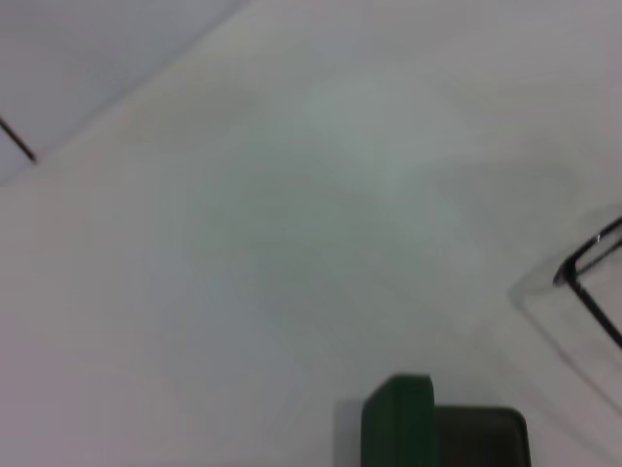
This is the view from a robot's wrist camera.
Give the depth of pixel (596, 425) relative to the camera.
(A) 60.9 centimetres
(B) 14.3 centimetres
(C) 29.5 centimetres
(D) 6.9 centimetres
(C) 29.5 centimetres

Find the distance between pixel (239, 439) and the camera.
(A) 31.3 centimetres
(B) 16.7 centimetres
(A) 31.3 centimetres

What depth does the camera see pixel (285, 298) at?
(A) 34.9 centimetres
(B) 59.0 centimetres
(A) 34.9 centimetres

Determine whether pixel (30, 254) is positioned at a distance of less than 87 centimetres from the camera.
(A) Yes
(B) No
(A) Yes

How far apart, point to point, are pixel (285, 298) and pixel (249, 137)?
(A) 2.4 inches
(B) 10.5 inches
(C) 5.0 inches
(C) 5.0 inches

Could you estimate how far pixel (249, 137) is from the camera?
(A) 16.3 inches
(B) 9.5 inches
(A) 16.3 inches

